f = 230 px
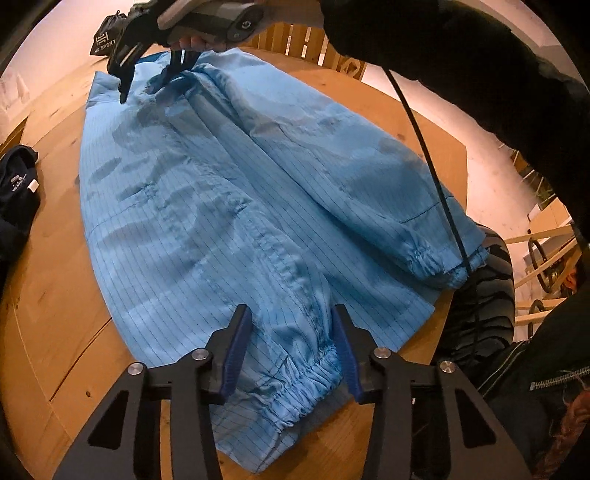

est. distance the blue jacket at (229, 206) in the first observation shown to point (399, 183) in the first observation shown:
5.2 in
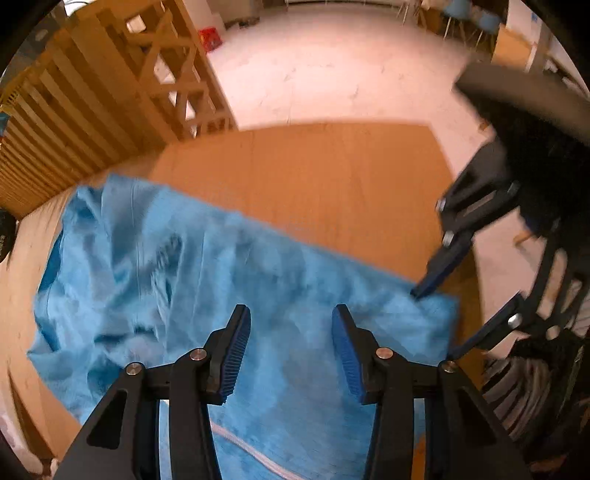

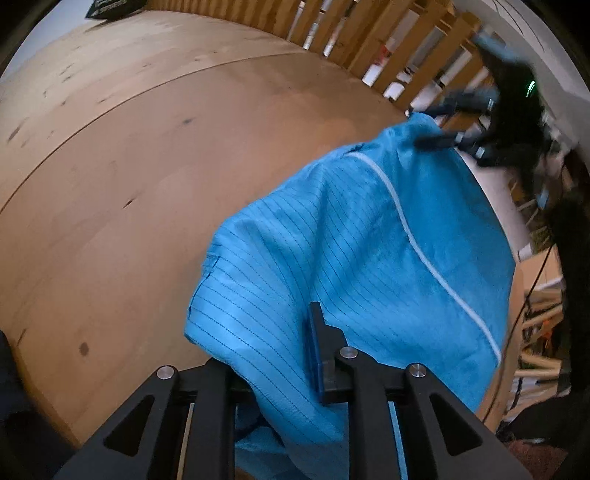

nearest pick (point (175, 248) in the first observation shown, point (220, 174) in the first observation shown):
point (175, 248) in the first observation shown
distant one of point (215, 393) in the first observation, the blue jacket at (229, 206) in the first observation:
the blue jacket at (229, 206) in the first observation
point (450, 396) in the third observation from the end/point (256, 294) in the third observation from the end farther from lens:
point (256, 294) in the third observation from the end
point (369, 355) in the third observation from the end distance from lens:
2.9 in
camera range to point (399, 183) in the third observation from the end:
6.4 in
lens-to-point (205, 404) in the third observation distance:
2.2 in
